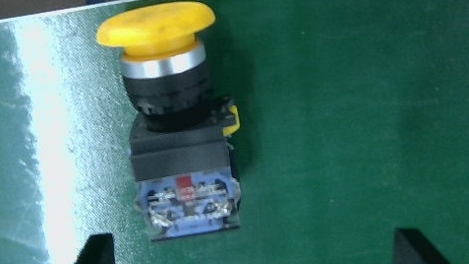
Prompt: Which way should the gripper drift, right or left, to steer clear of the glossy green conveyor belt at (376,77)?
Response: left

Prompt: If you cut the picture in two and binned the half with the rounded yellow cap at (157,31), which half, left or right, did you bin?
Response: left

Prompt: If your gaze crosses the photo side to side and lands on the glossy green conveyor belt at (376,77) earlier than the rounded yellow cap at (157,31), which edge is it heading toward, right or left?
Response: left

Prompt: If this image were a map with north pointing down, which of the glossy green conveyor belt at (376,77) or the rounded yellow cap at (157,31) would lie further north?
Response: the glossy green conveyor belt

